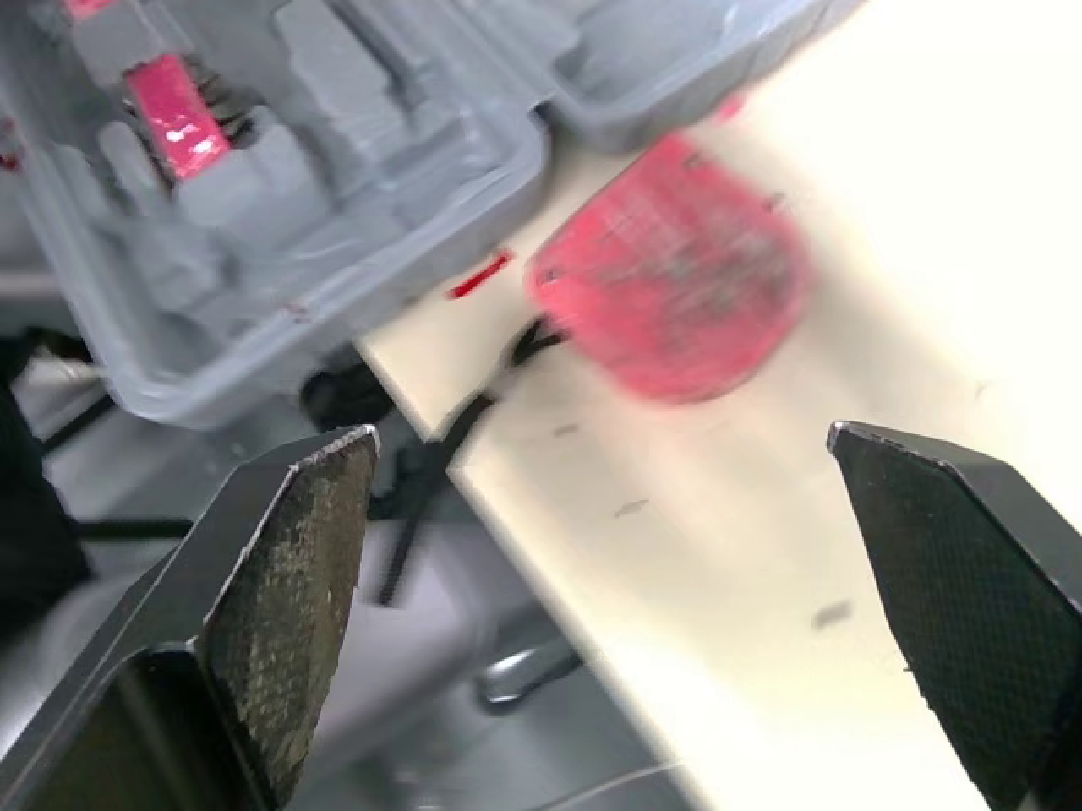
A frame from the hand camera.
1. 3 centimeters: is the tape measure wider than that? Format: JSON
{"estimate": true}
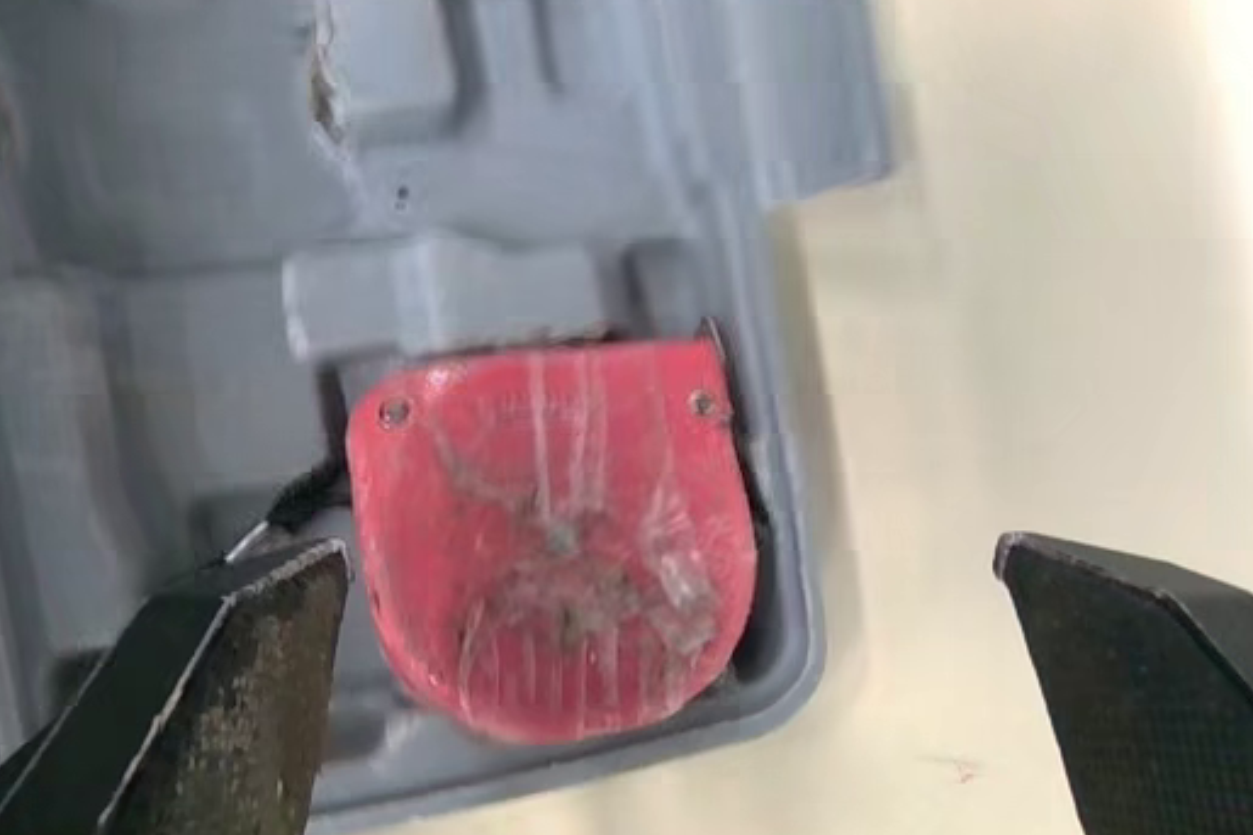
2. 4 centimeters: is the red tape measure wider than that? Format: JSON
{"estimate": true}
